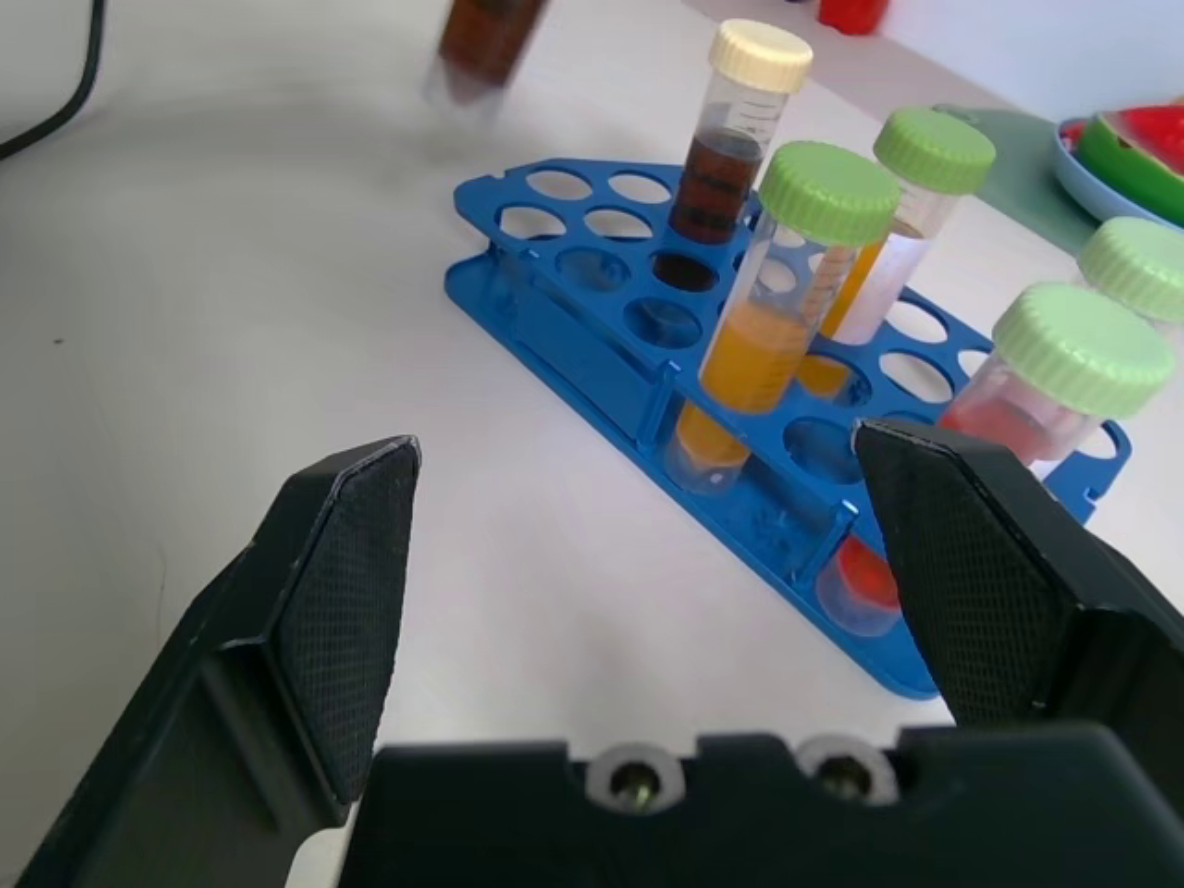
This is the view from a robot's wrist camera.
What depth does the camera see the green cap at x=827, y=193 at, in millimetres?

180 mm.

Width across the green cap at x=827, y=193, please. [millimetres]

33 mm.

